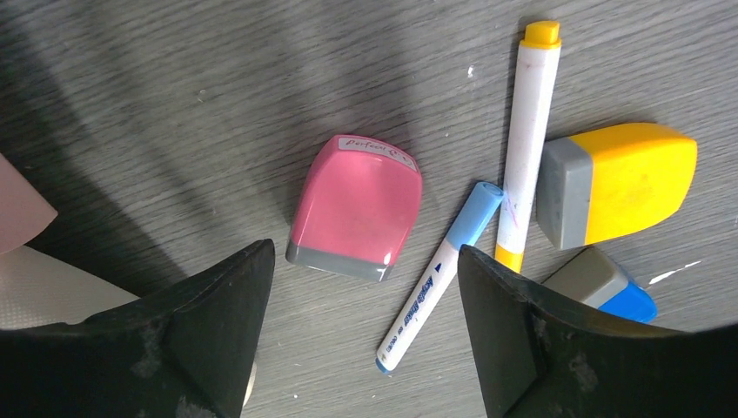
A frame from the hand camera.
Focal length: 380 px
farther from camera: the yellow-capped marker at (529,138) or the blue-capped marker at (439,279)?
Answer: blue-capped marker
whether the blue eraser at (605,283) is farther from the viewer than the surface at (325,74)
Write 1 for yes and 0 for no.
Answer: 1
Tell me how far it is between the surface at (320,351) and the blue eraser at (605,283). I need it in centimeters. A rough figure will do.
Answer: 15
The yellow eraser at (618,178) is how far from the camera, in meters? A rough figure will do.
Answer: 0.14
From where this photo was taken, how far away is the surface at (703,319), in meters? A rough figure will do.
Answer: 0.23
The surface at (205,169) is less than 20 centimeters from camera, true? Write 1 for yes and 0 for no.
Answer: 1
